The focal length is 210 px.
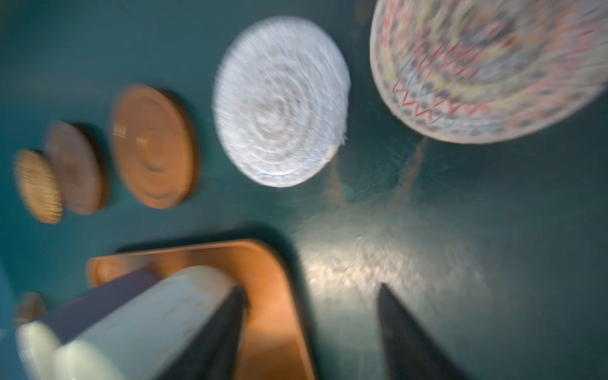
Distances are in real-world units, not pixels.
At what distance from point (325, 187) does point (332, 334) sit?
0.115m

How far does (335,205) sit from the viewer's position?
15.4 centimetres

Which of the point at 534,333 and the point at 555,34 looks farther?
the point at 534,333

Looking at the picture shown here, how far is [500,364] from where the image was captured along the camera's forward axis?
131mm

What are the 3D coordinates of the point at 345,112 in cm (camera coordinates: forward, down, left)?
(13.4, -3.7, -2.5)

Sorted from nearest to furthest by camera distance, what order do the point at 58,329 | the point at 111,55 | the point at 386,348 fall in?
the point at 386,348, the point at 58,329, the point at 111,55

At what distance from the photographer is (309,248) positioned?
168 millimetres

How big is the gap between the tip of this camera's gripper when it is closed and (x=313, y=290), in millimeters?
87

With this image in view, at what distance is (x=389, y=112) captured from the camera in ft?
0.428

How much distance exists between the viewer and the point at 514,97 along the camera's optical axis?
0.104m

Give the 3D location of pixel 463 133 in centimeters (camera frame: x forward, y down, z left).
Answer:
(11.4, -2.1, -8.4)

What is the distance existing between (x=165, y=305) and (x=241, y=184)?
0.097 metres

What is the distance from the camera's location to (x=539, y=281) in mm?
116

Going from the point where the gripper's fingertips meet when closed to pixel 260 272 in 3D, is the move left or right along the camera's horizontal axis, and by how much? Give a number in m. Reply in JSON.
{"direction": "left", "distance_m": 0.039}

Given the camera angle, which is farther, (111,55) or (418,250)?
(111,55)

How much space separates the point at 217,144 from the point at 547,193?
0.711ft

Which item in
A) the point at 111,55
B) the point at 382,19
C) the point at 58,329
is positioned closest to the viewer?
the point at 382,19

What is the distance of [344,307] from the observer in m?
0.165

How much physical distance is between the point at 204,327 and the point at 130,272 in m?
0.283

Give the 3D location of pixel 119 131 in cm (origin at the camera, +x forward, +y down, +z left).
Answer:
(21.7, -4.2, 19.0)

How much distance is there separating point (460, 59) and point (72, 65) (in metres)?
0.379

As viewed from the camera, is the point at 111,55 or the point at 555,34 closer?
the point at 555,34

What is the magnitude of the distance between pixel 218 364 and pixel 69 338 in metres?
0.196

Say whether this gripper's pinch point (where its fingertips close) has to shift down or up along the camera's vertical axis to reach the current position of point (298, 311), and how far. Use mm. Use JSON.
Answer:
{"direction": "down", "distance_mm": 54}

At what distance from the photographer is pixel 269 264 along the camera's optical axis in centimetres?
18.2

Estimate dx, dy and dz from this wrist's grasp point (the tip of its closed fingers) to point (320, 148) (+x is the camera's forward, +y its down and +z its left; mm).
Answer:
(49, -68, -11)

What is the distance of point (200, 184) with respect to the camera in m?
0.201
